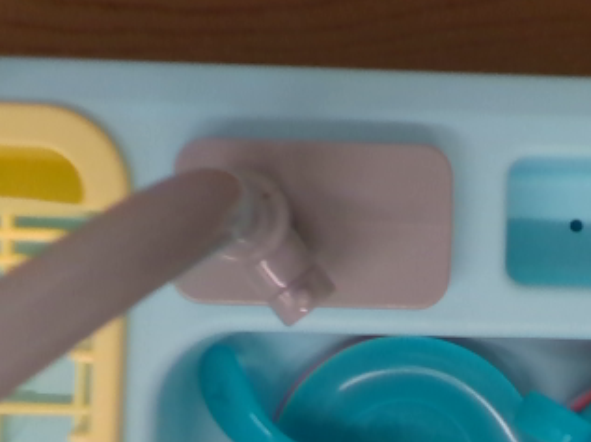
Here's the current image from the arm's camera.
the depth at the surface at 418,355?
around 15.6 in
At what distance from the camera does the surface at 368,405 appear?
around 15.8 in
Quick one: depth of the surface at 198,414?
around 15.9 in
Depth to the surface at 483,329, please.
around 13.7 in
What depth does the camera see the surface at 207,174 at?
around 9.0 in
Depth reading at the surface at 500,248?
around 13.7 in
